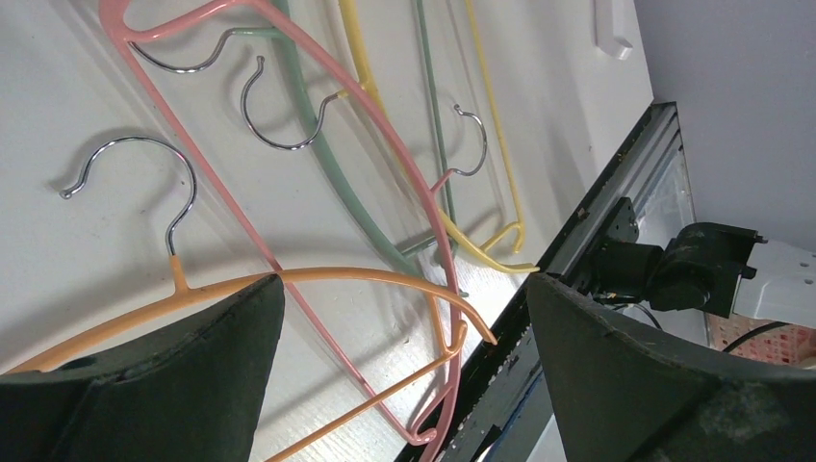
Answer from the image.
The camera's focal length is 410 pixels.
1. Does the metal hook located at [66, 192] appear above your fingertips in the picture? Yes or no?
Yes
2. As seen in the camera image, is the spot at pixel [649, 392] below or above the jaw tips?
Below
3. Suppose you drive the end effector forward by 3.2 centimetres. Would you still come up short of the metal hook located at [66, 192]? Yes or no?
Yes
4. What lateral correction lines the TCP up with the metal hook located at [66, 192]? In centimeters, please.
Left 15.4 centimetres
